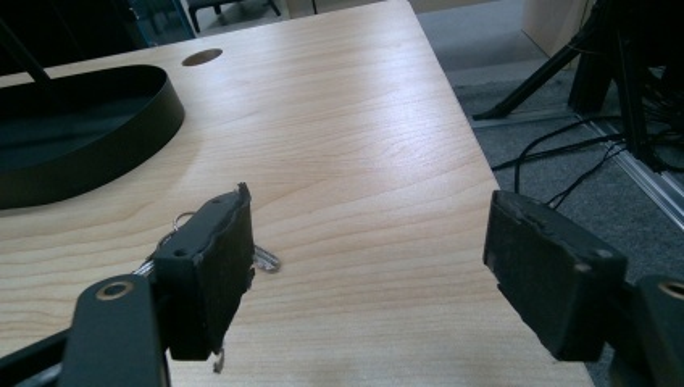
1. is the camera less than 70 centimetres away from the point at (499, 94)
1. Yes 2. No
2.
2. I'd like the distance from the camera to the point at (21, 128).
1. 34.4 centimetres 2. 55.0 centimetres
1.
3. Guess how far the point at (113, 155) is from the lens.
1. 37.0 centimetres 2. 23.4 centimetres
2.
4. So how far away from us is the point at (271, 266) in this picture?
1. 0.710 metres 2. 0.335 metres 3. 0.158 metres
3.
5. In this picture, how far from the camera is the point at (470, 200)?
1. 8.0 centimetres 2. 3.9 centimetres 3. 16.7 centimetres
3.
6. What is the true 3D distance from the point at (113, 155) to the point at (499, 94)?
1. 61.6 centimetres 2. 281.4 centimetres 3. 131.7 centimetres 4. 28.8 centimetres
3.
